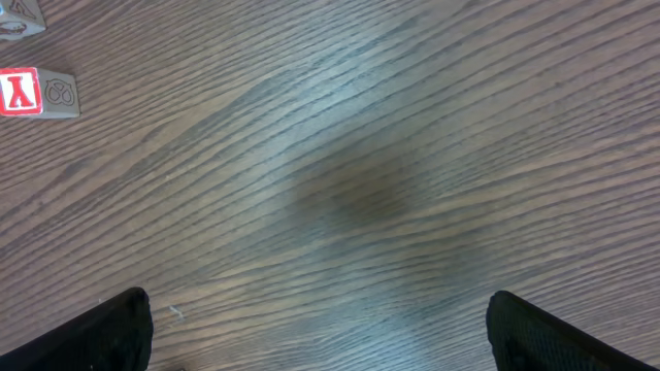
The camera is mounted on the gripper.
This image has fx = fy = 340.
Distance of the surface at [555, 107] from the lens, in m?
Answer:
~0.219 m
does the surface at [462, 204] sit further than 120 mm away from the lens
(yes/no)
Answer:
yes
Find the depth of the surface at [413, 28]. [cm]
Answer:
~21.9 cm
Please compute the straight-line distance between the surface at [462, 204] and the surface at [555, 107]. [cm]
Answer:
~8.7 cm
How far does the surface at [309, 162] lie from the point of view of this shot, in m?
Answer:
~0.237 m
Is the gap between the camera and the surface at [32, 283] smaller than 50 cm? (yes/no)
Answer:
yes
